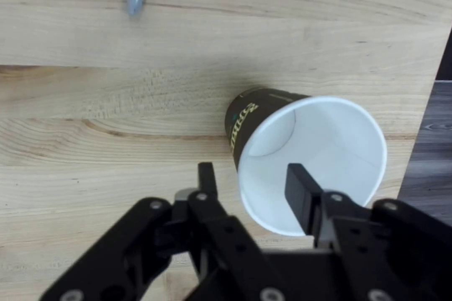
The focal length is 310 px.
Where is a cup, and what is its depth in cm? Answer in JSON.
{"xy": [317, 132], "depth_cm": 24.3}
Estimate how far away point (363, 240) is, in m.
0.092
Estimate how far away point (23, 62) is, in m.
0.235
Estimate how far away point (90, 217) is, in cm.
29.3
